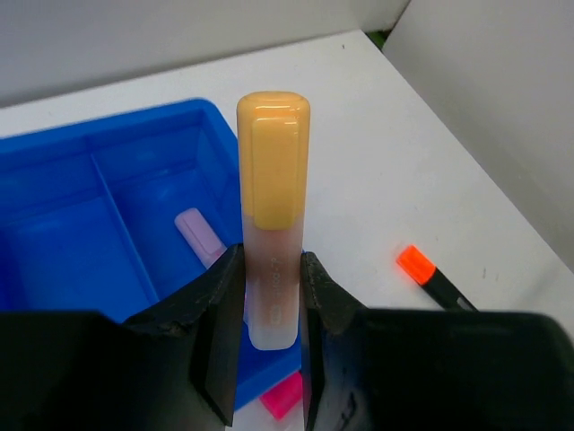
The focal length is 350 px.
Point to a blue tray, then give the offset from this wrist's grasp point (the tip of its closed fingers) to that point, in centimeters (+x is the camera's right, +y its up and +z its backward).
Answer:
(72, 241), offset (-15.8, -0.1, -11.7)

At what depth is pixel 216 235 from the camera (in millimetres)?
292

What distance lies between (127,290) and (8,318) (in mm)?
252

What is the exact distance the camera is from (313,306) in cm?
8.7

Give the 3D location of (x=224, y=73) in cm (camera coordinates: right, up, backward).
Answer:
(-7.0, 16.4, -39.6)

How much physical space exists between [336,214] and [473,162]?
23.4cm

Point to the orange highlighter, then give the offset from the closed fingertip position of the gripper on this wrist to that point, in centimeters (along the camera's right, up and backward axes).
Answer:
(274, 171), offset (0.2, 3.2, 3.4)

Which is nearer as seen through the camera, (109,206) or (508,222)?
(109,206)

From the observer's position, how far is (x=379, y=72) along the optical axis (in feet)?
1.598

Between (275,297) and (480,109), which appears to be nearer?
(275,297)

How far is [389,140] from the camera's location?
1.417 feet

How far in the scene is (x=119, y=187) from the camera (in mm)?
286

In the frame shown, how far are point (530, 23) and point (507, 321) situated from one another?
51.2cm

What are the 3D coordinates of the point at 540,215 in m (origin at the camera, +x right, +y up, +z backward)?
(0.350, 0.004, -0.482)

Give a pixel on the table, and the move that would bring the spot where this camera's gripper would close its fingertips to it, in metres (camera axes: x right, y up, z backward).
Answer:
(385,152), offset (0.123, 0.096, -0.271)

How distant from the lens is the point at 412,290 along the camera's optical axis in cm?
34.5

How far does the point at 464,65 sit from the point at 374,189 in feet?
0.822

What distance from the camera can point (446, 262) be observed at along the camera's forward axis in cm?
37.4

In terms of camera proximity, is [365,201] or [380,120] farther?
[380,120]

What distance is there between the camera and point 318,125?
0.406 meters

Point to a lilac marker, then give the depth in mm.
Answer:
(199, 236), 282 mm
